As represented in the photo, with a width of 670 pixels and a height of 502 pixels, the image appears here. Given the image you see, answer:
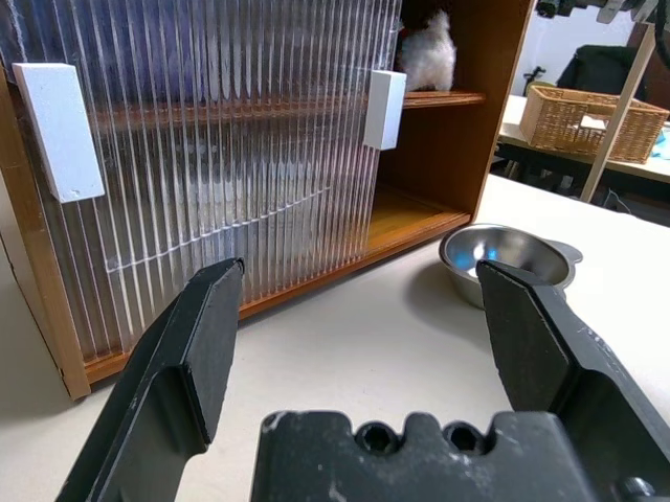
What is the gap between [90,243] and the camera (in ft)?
0.74

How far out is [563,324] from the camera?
7.5 cm

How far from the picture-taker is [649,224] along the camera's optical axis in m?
0.62

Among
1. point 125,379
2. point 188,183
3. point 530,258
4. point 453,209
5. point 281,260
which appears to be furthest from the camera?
point 453,209

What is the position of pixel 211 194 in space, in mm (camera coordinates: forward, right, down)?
(265, -78, -37)

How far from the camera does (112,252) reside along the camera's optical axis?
234mm

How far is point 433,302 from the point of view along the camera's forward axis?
369 mm

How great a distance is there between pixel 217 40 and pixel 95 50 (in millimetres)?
65

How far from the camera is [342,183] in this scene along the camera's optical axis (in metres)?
0.34

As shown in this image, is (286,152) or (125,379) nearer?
(125,379)

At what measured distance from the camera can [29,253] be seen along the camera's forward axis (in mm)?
203

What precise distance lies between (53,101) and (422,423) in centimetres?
19.8

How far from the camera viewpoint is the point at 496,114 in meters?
0.47

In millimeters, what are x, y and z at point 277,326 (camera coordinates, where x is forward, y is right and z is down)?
(322, -44, 59)

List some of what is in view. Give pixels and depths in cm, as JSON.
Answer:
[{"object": "wicker basket", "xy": [576, 119], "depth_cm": 102.0}]

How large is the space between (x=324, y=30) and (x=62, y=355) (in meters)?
0.26

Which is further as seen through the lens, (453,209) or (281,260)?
(453,209)

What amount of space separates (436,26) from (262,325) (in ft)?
1.11
